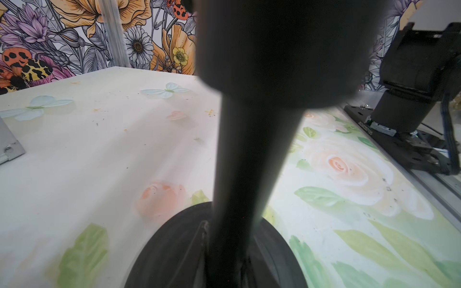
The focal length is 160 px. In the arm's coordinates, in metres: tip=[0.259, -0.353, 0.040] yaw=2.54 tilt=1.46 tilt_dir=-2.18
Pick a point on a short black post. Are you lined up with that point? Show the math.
Short black post: pixel (243, 174)
Going straight down, the gripper lands at: (220, 263)
Gap right in the image ≈ -0.001 m
Gap up in the image ≈ -0.023 m, after correcting for the viewing angle (in raw pixels, the point is above the landing spot)
Image right, in the arm's axes = (cos(yaw), sin(yaw)) = (cos(2.54), sin(2.54)) = (-0.824, 0.566)
Image up, in the arm's axes = (-sin(yaw), cos(yaw)) = (-0.566, -0.824)
Move = gap right · image right + gap up · image up = -0.001 · (-0.824, 0.566) + (-0.023) · (-0.566, -0.824) = (0.014, 0.018) m
New position = tip + move = (0.259, -0.353) + (0.014, 0.018) = (0.273, -0.335) m
Distance to move = √(0.014² + 0.018²) = 0.023 m
Lined up (within 0.02 m)? 0.023 ≥ 0.02, so no
